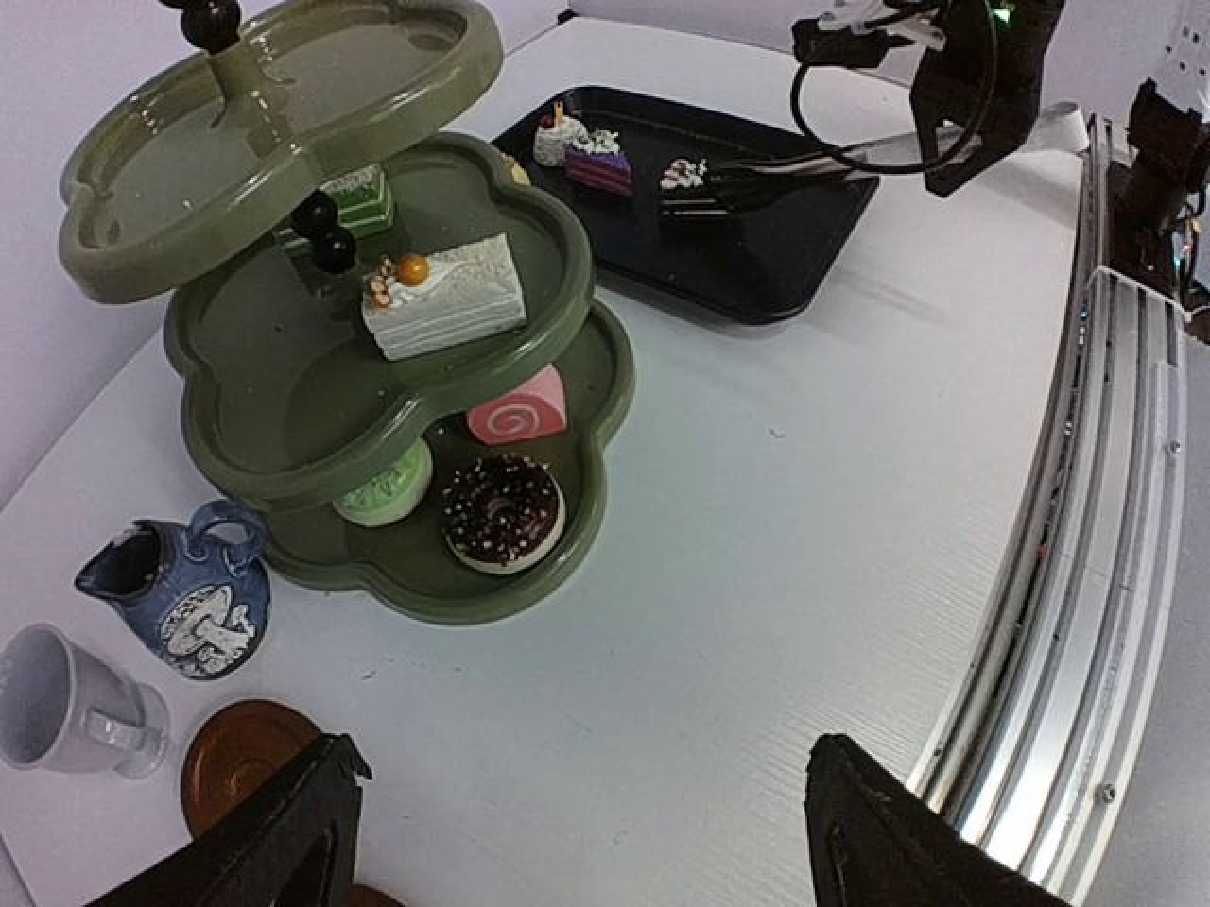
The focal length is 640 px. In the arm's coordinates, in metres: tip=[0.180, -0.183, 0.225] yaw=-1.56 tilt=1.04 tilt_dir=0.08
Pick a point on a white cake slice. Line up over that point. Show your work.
White cake slice: at (467, 301)
Going straight down, the gripper lands at: (640, 808)
Gap right in the picture ≈ -0.057 m
Gap up in the picture ≈ 0.185 m
Picture right, in the arm's axes = (cos(yaw), sin(yaw)) = (cos(-1.56), sin(-1.56)) = (0.011, -1.000)
Picture up, in the arm's axes = (-sin(yaw), cos(yaw)) = (1.000, 0.011)
Move = gap right × picture right + gap up × picture up = -0.057 × (0.011, -1.000) + 0.185 × (1.000, 0.011) = (0.184, 0.059) m
Goal = tip + move = (0.180, -0.183) + (0.184, 0.059) = (0.364, -0.124) m
Distance to move = √(0.184² + 0.059²) = 0.193 m
Lined up already (within 0.02 m)? 0.193 ≥ 0.02, so no
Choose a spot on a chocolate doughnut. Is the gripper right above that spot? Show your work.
Chocolate doughnut: at (505, 511)
Going straight down, the gripper lands at: (640, 808)
Gap right in the picture ≈ -0.067 m
Gap up in the picture ≈ 0.157 m
Picture right, in the arm's axes = (cos(yaw), sin(yaw)) = (cos(-1.56), sin(-1.56)) = (0.011, -1.000)
Picture up, in the arm's axes = (-sin(yaw), cos(yaw)) = (1.000, 0.011)
Move = gap right × picture right + gap up × picture up = -0.067 × (0.011, -1.000) + 0.157 × (1.000, 0.011) = (0.156, 0.069) m
Goal = tip + move = (0.180, -0.183) + (0.156, 0.069) = (0.336, -0.114) m
Distance to move = √(0.156² + 0.069²) = 0.171 m
Lined up (within 0.02 m)? 0.171 ≥ 0.02, so no
